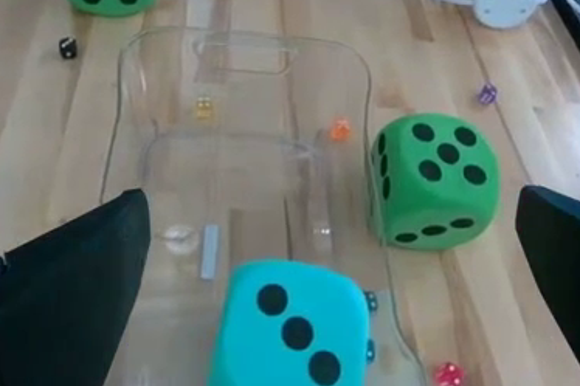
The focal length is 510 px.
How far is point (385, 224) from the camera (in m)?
0.367
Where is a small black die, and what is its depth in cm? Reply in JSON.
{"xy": [65, 44], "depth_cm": 44.0}
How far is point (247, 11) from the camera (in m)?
0.526
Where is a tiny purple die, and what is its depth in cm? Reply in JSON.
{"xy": [486, 96], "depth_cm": 50.6}
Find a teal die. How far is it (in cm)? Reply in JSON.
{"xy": [290, 351], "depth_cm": 25.5}
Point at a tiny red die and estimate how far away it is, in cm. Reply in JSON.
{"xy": [448, 375], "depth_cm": 33.5}
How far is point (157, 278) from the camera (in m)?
0.348
